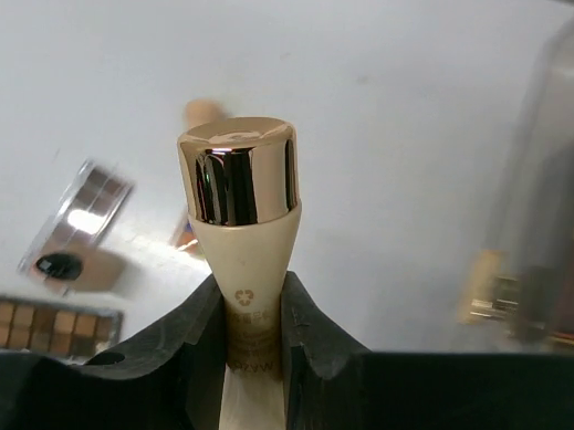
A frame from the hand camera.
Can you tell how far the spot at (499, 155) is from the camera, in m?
roughly 0.427 m
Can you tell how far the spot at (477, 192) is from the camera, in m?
roughly 0.422 m
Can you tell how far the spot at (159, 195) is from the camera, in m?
roughly 0.425 m
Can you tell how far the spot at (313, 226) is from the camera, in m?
roughly 0.418 m
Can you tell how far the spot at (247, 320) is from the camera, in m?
roughly 0.124 m
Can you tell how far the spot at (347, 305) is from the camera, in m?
roughly 0.406 m
